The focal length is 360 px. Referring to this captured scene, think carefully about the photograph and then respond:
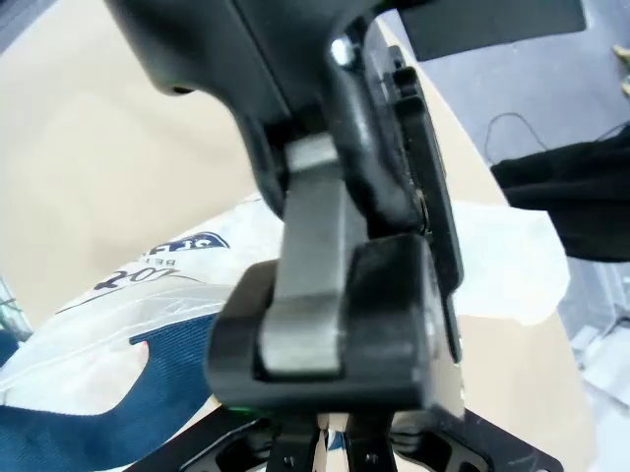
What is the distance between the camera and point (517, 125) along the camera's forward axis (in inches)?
50.35

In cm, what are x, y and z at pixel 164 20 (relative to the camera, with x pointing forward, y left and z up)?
(5.1, 2.8, 4.0)

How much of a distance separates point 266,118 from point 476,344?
1.207 feet

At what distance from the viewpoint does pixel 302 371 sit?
0.186ft

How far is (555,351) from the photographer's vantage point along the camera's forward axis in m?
0.347

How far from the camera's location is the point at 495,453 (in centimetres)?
6.6

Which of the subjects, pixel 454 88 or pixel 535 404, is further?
pixel 454 88

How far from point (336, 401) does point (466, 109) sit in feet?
4.733

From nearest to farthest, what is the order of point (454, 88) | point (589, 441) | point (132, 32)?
point (132, 32) → point (589, 441) → point (454, 88)

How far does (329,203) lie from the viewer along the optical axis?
2.63 inches

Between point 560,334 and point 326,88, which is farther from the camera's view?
point 560,334

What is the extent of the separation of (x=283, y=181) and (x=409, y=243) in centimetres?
2.8

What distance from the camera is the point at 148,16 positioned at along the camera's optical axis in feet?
0.168

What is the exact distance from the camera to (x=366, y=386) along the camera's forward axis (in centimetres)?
5.4

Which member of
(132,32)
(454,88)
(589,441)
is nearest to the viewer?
(132,32)

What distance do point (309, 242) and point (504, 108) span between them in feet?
5.038

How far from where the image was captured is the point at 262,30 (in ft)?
0.172

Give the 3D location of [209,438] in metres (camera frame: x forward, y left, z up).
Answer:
(0.078, 0.028, -0.049)

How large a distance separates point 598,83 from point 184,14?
208.4cm

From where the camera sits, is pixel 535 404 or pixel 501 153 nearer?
pixel 535 404

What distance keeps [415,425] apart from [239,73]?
91 millimetres

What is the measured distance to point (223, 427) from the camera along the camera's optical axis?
3.22 inches

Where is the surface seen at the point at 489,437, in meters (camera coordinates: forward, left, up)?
(0.072, -0.042, -0.048)
